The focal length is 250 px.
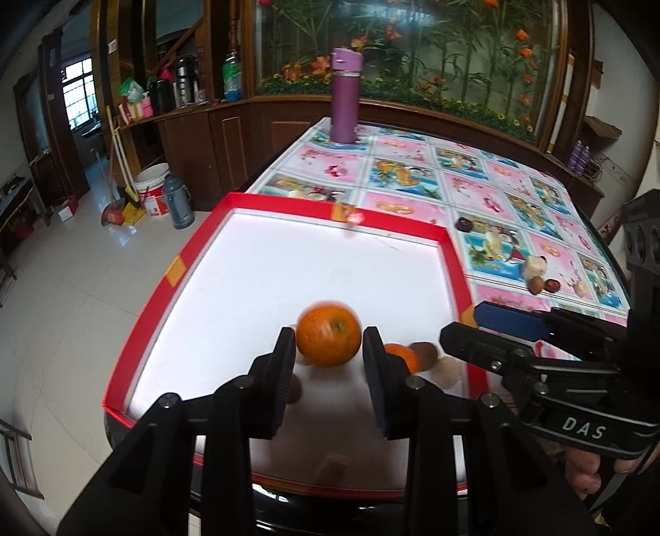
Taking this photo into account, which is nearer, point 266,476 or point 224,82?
point 266,476

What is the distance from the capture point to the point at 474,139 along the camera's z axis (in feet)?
3.510

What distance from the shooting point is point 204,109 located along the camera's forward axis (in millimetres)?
1049

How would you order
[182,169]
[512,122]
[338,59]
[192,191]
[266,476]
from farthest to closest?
[192,191] → [182,169] → [512,122] → [338,59] → [266,476]

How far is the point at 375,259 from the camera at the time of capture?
0.844 feet

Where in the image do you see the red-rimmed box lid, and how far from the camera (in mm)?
(288, 201), 278 mm

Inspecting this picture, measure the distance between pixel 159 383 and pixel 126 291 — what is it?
137.2 cm

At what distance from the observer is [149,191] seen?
136.0cm

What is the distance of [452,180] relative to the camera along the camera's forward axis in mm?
423

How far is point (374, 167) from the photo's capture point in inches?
16.96

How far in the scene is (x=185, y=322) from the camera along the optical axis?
7.36 inches

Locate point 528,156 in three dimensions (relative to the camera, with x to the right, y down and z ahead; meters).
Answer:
(1.179, -0.676, 1.012)

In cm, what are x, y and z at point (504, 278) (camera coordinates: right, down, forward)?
(21.8, 0.8, 25.6)

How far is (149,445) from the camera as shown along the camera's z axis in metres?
0.046

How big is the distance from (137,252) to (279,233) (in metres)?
1.561

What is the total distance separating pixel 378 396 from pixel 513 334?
0.118 m

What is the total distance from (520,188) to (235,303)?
2.104ft

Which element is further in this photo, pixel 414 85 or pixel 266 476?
pixel 414 85
